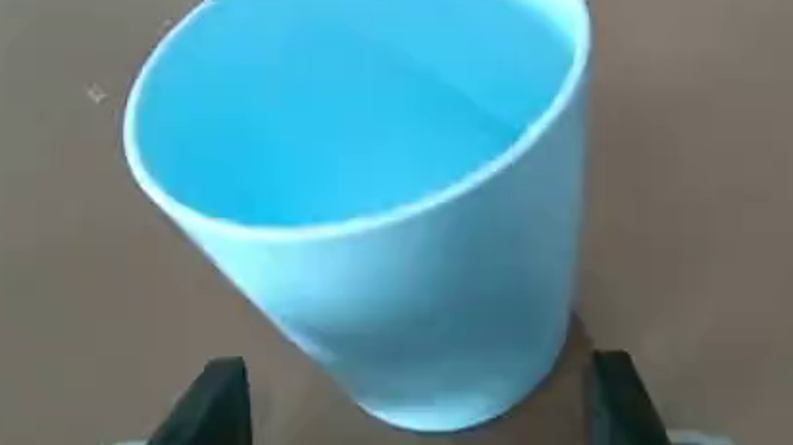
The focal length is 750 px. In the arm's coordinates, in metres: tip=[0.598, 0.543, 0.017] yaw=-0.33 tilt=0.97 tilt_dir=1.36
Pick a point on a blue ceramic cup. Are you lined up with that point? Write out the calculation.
Blue ceramic cup: at (468, 286)
Spot straight below the gripper: (438, 400)
Error right in the image ≈ 0.017 m
Error up in the image ≈ -0.012 m (as if seen from straight overhead; perspective puts the point's pixel above the landing spot)
Image right, in the arm's axes = (cos(yaw), sin(yaw)) = (cos(-0.33), sin(-0.33)) = (0.946, -0.324)
Image up, in the arm's axes = (-sin(yaw), cos(yaw)) = (0.324, 0.946)
Move = error right × image right + error up × image up = 0.017 × (0.946, -0.324) + (-0.012) × (0.324, 0.946) = (0.012, -0.017) m
Goal = tip + move = (0.598, 0.543) + (0.012, -0.017) = (0.610, 0.526) m
Length of the move = √(0.012² + (-0.017)²) = 0.021 m
Lined up (within 0.02 m)? 0.021 ≥ 0.02, so no
